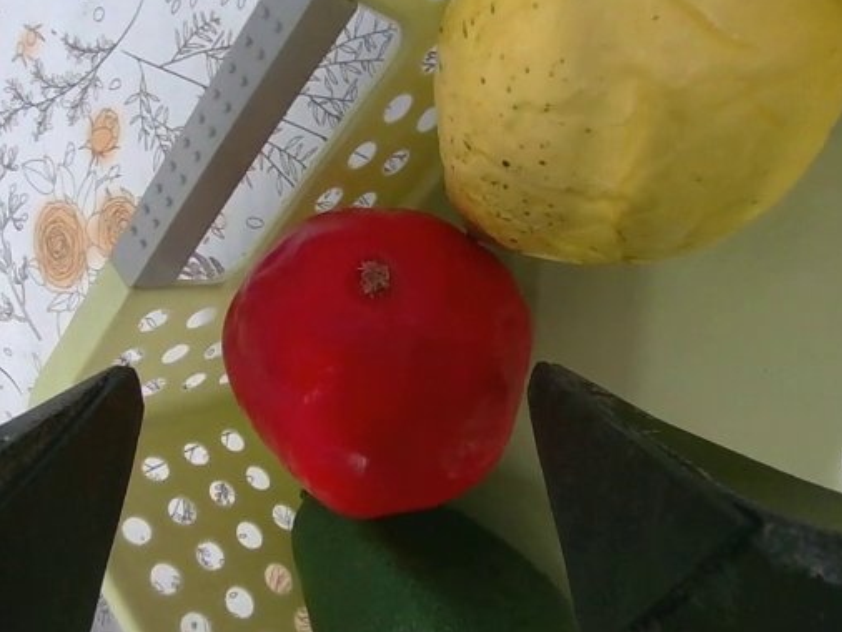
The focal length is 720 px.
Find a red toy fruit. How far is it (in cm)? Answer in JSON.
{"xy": [376, 323], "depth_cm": 14.4}
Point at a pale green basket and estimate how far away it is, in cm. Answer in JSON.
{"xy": [822, 343], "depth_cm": 15.6}
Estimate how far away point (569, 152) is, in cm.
11.6
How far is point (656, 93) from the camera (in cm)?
10.9
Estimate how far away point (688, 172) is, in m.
0.11
